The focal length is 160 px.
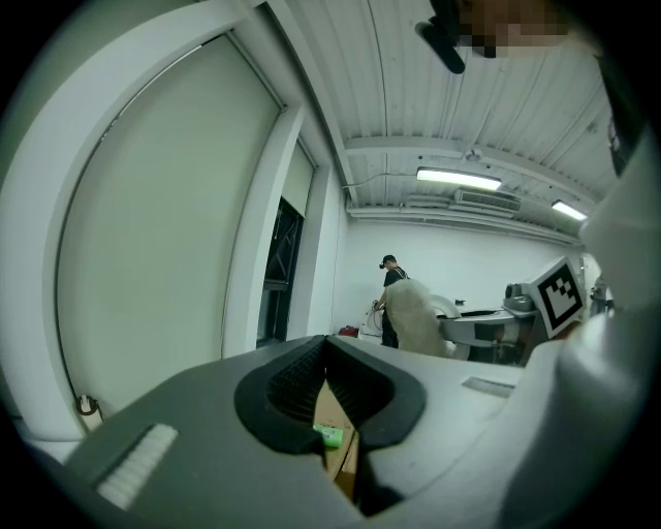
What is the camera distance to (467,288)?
241.4 cm

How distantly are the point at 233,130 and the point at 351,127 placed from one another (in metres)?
1.423

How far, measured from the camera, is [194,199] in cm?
57.8

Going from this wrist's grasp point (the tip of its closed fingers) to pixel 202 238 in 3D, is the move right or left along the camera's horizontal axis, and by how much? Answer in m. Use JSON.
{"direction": "left", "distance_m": 0.640}

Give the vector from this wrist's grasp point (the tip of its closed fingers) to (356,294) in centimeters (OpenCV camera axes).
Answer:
(54.1, 59.2, 280.1)

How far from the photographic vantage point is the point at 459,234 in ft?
8.537

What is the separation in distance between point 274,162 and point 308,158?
0.952m

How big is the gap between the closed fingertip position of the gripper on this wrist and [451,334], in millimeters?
149

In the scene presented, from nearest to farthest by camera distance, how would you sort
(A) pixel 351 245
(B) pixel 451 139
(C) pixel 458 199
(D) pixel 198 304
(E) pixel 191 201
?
(E) pixel 191 201 < (D) pixel 198 304 < (B) pixel 451 139 < (C) pixel 458 199 < (A) pixel 351 245

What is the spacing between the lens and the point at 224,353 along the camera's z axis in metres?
0.746

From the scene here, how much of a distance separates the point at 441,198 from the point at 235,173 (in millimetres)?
3040

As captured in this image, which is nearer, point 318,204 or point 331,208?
point 318,204

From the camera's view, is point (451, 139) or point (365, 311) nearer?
point (451, 139)

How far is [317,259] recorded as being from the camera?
1649 millimetres

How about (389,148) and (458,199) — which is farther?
(458,199)

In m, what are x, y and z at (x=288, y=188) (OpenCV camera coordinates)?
(-0.374, -0.691, 1.365)

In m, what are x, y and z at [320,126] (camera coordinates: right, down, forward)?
(-0.082, -1.473, 1.374)

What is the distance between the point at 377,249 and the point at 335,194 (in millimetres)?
1441

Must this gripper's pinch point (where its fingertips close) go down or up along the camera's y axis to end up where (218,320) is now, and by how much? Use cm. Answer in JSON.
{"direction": "down", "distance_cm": 29.2}

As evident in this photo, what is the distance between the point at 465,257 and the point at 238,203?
3.701 m

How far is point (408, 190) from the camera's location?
2.459 metres

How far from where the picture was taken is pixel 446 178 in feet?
5.030

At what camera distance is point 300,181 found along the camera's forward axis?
154.0 cm

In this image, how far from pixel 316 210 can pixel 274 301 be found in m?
1.138

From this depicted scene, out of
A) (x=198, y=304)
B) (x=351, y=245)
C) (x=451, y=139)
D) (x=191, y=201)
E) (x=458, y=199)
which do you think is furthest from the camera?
(x=351, y=245)

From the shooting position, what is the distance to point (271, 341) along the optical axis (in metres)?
1.521

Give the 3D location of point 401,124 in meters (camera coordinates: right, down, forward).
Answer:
(0.824, -1.550, 1.313)
